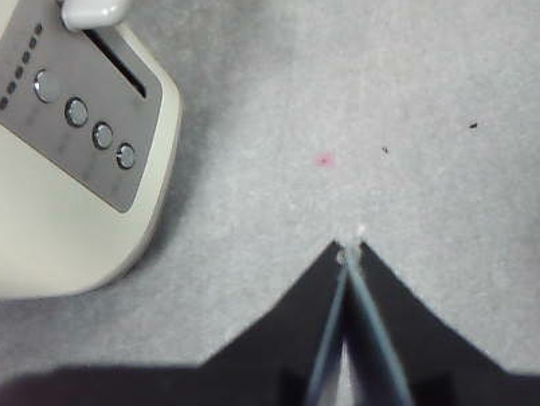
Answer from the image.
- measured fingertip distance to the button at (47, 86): 7.3 in
